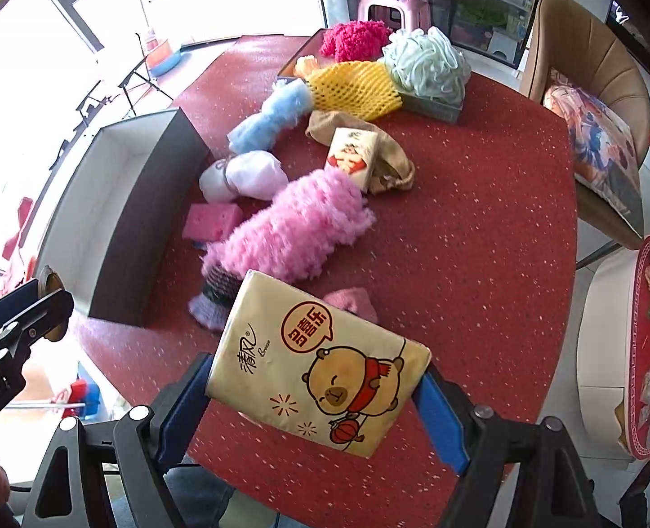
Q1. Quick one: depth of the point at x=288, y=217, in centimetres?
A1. 23.7 cm.

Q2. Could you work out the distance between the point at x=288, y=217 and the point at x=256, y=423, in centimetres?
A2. 20.8 cm.

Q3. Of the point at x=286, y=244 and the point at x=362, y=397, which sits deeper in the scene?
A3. The point at x=286, y=244.

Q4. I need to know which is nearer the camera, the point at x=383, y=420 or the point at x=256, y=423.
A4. The point at x=383, y=420.

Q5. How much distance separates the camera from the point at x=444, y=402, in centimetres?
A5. 7.5 cm.

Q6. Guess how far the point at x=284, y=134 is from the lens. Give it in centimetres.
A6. 35.6 cm.

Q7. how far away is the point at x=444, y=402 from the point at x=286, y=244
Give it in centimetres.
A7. 18.3 cm.

